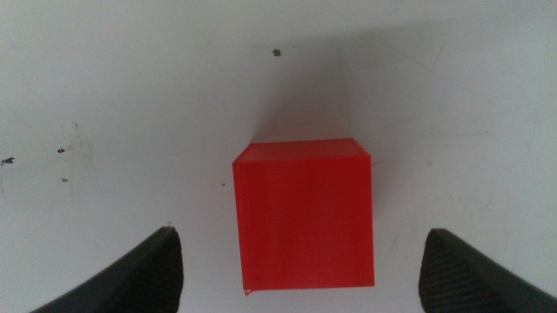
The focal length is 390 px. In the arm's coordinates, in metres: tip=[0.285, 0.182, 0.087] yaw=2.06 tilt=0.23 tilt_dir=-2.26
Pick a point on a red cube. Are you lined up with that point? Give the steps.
Red cube: pixel (302, 179)
Spot straight below the gripper: (302, 235)
Error right in the picture ≈ 0.000 m
Error up in the picture ≈ 0.021 m
Picture right, in the arm's axes = (cos(yaw), sin(yaw)) = (cos(2.06), sin(2.06)) = (-0.470, 0.883)
Picture up, in the arm's axes = (-sin(yaw), cos(yaw)) = (-0.883, -0.470)
Move = error right × picture right + error up × picture up = 0.000 × (-0.470, 0.883) + 0.021 × (-0.883, -0.470) = (-0.019, -0.010) m
Goal = tip + move = (0.285, 0.182) + (-0.019, -0.010) = (0.266, 0.172) m
Distance to move = √((-0.019)² + (-0.010)²) = 0.021 m
Lined up (within 0.02 m)? 0.021 ≥ 0.02, so no
